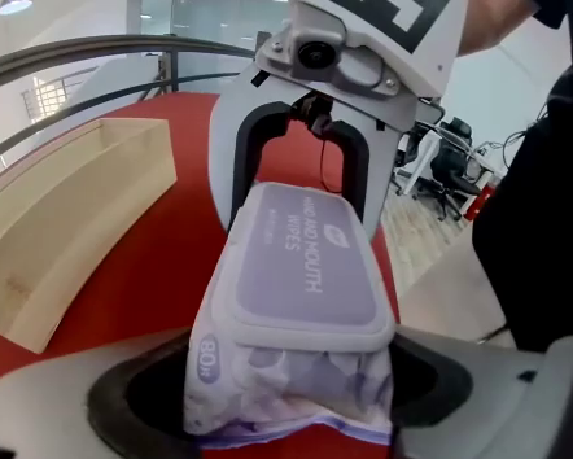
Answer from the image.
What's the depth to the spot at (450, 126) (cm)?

Its depth is about 175 centimetres.

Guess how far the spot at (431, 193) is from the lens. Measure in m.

Roughly 2.06 metres from the viewpoint.

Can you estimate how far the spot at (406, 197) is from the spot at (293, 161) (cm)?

Estimated: 213 centimetres.

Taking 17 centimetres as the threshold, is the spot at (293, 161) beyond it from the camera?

yes

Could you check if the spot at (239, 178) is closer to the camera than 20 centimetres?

yes

